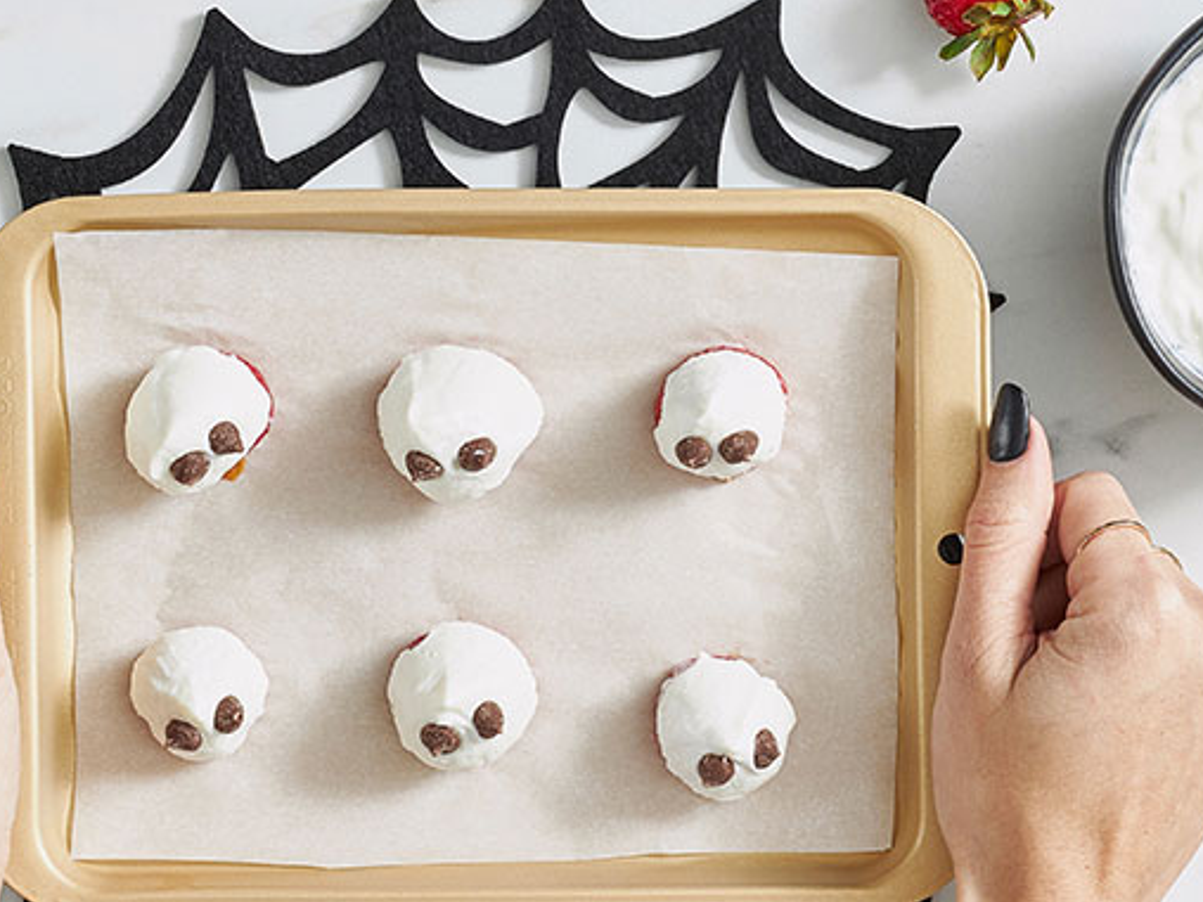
- Is the breadth of the parchment paper smaller than 50 centimetres? True or false?
= true
